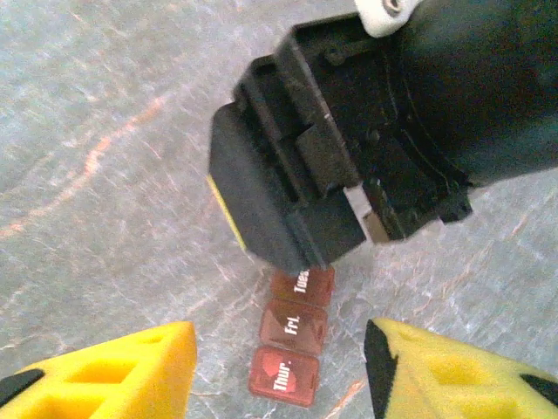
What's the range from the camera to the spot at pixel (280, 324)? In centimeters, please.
20.9 cm from the camera.

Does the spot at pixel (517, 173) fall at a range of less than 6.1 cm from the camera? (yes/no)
no

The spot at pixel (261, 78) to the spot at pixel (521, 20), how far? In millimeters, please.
Just about 59 mm.

